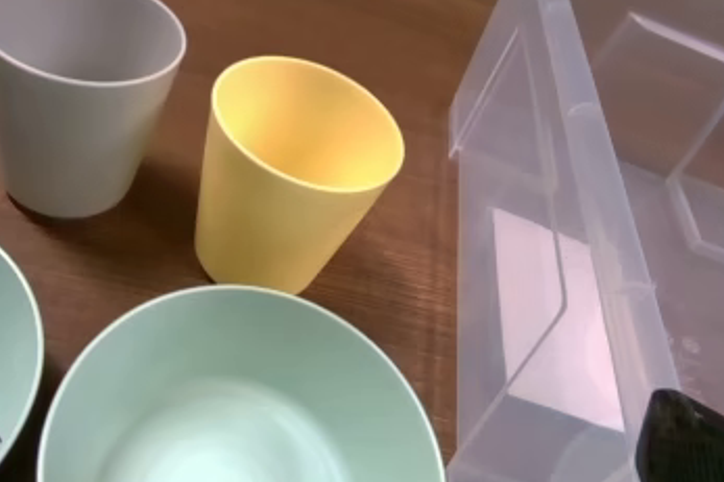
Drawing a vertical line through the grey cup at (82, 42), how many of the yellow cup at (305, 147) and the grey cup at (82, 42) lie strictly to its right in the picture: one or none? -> One
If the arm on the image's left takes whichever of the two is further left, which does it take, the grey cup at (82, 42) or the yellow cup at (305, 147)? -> The grey cup
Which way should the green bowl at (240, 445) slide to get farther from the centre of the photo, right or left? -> Left
